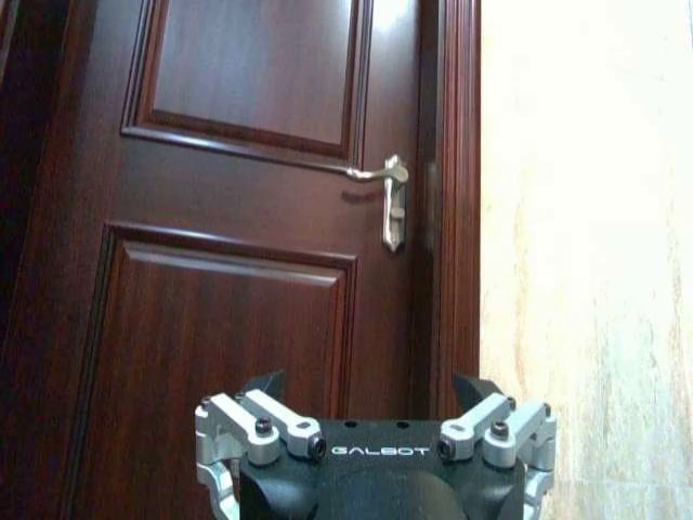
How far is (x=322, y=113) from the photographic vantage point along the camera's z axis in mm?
695

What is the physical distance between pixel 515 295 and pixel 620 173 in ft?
0.999

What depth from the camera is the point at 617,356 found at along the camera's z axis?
0.624 m

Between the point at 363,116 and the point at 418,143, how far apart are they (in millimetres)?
119

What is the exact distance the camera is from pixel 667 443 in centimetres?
61.7

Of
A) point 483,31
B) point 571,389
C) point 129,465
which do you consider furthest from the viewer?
point 483,31

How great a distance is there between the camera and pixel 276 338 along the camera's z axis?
0.624 m

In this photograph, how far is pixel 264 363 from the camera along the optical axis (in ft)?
2.016

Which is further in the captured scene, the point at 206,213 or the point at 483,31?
the point at 483,31

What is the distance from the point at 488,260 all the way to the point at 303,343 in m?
0.342

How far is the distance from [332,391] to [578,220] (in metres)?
0.510

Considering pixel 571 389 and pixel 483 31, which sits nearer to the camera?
pixel 571 389

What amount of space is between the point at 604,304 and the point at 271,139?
0.655 m

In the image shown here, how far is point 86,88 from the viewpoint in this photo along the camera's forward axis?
618mm

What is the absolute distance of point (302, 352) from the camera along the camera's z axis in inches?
24.75

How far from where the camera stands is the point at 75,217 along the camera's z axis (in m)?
0.587

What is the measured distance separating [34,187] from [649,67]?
3.853 feet

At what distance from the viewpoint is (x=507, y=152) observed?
2.112 feet

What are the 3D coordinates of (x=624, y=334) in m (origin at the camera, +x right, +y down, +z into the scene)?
(0.487, 0.090, 0.633)

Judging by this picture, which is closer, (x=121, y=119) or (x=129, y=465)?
(x=129, y=465)

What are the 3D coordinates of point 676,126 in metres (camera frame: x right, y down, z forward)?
(0.660, -0.218, 0.723)

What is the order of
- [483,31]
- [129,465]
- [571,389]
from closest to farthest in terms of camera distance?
[129,465] → [571,389] → [483,31]

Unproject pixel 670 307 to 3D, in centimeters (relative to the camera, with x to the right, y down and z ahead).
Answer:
(59.2, 5.5, 65.9)
